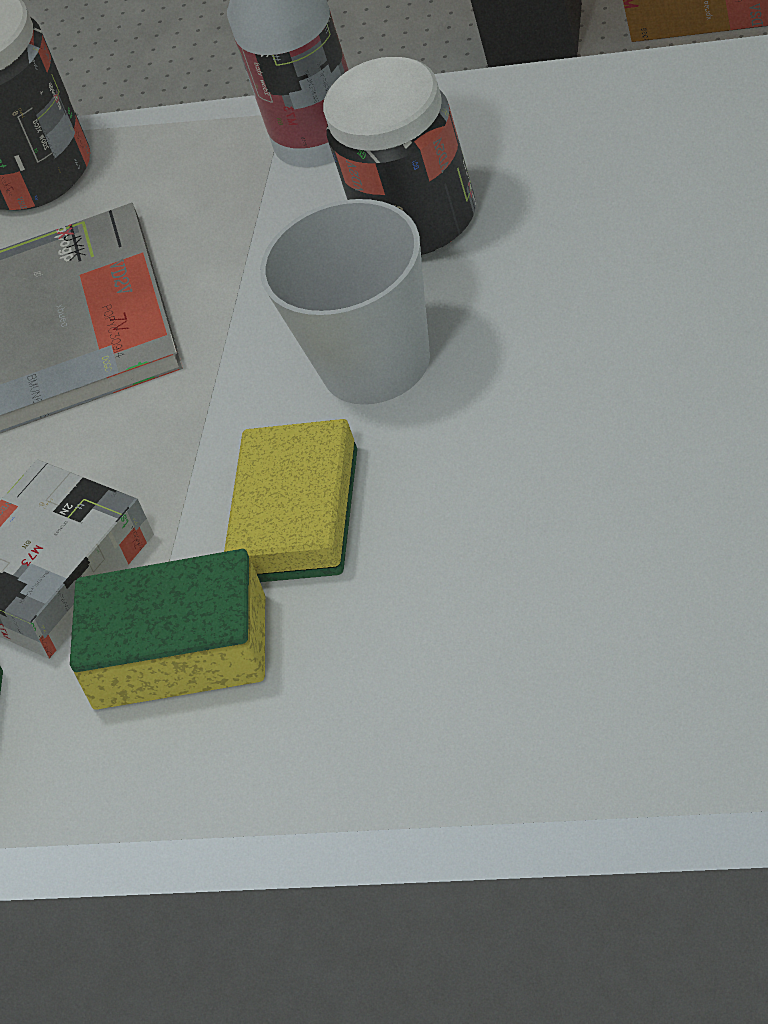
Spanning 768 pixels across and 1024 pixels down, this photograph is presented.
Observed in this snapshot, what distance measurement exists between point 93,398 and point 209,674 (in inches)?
9.34

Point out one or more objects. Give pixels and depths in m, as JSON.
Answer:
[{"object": "jar", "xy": [400, 146], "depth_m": 1.466}, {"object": "box", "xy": [59, 549], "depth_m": 1.396}]

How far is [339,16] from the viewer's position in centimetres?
323.3

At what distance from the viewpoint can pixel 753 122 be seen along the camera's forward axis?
153.4 cm

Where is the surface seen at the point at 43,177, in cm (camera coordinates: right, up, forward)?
(-20.5, 20.1, 161.4)

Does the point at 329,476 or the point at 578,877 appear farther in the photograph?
the point at 329,476

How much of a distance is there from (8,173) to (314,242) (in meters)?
0.248

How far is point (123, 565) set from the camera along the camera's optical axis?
1415 mm

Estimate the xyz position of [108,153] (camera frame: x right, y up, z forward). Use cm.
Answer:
(-17.0, 22.1, 165.3)

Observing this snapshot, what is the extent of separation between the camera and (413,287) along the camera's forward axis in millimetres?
1408

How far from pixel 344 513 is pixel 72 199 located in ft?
1.145

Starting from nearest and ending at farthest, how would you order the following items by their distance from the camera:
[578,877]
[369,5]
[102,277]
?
[578,877] < [102,277] < [369,5]

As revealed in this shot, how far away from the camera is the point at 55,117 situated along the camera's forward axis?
5.250 feet

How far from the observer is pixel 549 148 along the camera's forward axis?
5.121 feet

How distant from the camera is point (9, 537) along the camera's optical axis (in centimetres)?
141.0

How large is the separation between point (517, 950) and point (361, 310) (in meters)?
0.600

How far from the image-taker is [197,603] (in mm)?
1339

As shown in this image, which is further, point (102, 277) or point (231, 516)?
point (102, 277)
